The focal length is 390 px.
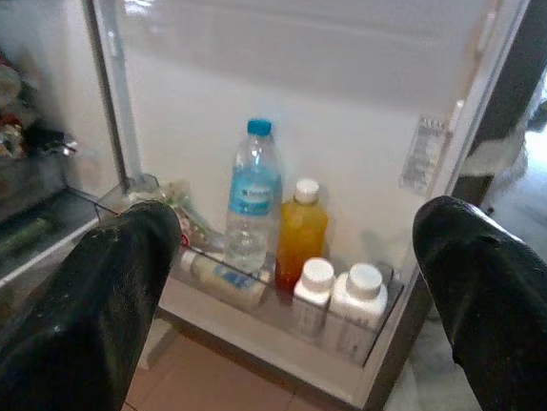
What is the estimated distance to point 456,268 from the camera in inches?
3.18

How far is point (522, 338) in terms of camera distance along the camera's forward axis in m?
0.063

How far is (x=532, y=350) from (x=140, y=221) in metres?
0.075

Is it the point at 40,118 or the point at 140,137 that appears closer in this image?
the point at 140,137

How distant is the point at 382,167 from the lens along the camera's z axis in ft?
1.533

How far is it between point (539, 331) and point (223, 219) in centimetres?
59.5

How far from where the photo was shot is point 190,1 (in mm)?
477

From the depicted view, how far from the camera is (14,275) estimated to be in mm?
632

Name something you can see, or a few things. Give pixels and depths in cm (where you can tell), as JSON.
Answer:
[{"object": "orange juice bottle", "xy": [301, 233], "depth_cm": 50.2}, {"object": "open fridge door", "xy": [295, 61], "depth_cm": 44.9}, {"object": "clear water bottle", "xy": [253, 198]}, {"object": "lowest door shelf", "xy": [275, 323]}]

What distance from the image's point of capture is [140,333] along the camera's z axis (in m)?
0.077

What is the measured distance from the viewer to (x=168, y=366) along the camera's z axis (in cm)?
91.1

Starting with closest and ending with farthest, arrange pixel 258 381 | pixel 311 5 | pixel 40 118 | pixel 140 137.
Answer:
pixel 311 5, pixel 140 137, pixel 40 118, pixel 258 381

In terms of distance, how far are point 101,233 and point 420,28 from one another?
1.282 feet

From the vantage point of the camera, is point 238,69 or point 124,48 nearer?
point 238,69

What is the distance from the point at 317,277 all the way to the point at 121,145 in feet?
1.307

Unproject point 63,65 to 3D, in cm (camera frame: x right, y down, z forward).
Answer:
(-34.7, -23.1, 63.7)

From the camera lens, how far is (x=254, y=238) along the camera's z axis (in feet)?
1.800

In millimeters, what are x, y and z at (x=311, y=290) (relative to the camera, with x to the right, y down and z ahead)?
(46, 106, 489)
